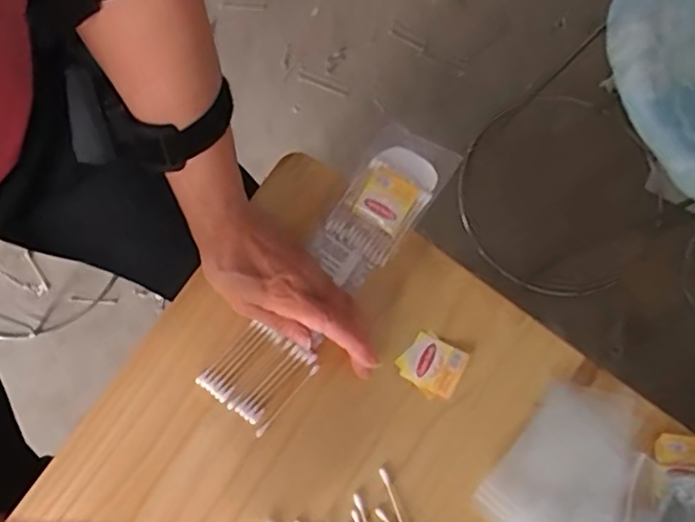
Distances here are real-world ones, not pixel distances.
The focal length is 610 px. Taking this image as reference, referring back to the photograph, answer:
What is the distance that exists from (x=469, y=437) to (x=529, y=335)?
0.094 metres

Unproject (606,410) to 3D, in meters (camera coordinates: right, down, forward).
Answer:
(0.191, 0.115, 0.481)

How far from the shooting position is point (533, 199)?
3.988ft

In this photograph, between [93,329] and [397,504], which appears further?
[93,329]

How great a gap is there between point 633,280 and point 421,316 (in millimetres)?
756

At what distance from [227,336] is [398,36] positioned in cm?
78.4

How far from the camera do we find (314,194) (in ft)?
1.623

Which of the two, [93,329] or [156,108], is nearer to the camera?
[156,108]

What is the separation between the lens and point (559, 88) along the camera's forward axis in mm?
1149

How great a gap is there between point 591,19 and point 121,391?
1.205 metres

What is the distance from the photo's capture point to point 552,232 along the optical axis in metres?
1.201

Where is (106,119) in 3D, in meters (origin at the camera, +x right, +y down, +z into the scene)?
(-0.156, -0.090, 0.379)

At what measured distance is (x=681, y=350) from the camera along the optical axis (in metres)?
1.184

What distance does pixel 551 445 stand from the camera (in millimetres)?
480

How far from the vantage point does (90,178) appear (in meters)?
0.461

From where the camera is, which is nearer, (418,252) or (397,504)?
(397,504)

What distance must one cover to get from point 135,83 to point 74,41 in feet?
0.171

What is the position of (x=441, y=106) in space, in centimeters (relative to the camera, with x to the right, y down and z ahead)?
(14.5, -24.9, 106.2)

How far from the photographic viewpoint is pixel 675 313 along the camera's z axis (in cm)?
109.2

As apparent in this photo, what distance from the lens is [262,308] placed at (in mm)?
429

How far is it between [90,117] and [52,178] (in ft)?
0.282

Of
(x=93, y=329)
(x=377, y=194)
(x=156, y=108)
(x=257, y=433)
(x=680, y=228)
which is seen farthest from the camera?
(x=680, y=228)

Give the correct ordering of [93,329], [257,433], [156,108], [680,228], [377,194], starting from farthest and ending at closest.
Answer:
[680,228]
[93,329]
[377,194]
[257,433]
[156,108]
